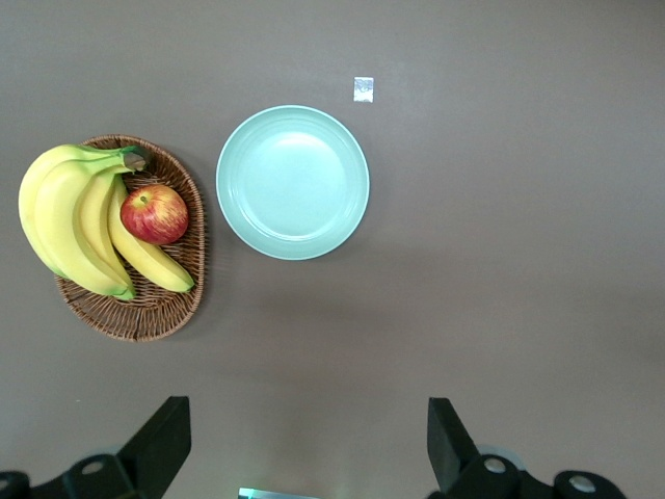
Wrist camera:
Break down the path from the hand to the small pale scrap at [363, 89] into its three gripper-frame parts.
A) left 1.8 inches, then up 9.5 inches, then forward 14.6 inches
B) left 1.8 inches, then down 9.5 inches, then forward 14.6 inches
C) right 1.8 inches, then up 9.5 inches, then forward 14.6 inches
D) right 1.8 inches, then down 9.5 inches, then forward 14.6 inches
C)
